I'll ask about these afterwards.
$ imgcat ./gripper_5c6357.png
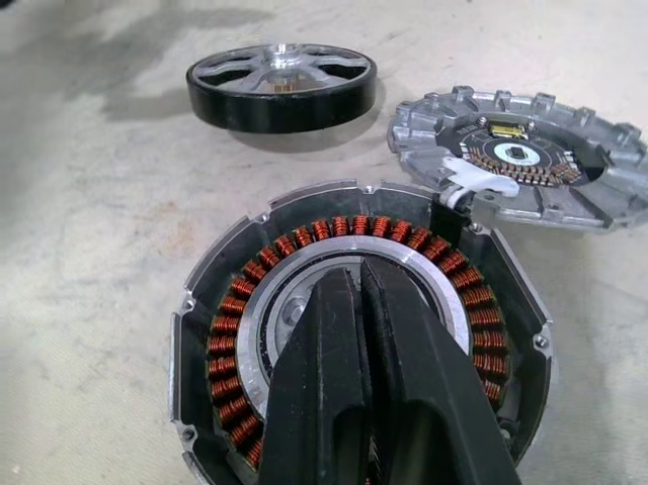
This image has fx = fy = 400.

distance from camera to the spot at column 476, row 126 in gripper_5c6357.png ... 16.5 cm
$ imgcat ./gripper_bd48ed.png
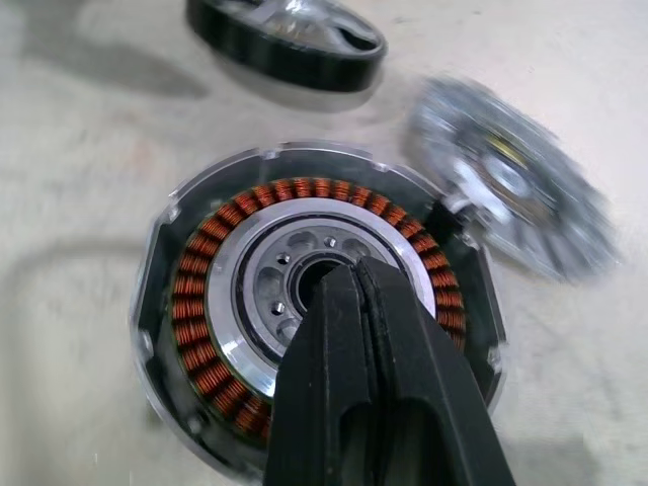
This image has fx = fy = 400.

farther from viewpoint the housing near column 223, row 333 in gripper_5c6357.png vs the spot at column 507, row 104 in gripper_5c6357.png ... the spot at column 507, row 104 in gripper_5c6357.png
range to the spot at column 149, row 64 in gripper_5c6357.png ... 26.8 cm
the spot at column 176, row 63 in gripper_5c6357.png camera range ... 26.1 cm
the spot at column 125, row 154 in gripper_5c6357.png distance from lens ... 20.8 cm
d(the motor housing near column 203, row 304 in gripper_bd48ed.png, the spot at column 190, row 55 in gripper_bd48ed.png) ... 12.6 cm
